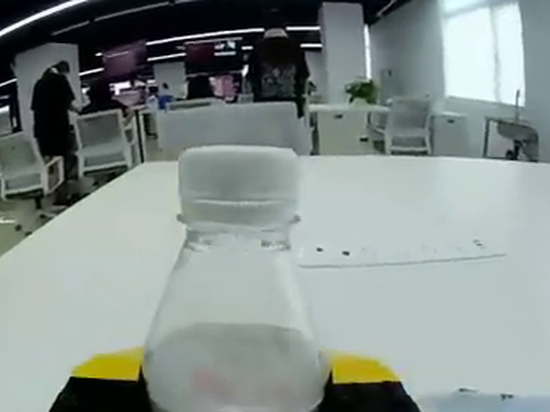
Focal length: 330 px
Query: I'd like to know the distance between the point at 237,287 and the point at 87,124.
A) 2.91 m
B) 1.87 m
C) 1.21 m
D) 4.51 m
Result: A
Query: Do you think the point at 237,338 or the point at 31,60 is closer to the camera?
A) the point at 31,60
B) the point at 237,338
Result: B
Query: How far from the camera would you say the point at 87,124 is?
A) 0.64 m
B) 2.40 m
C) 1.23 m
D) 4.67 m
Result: B
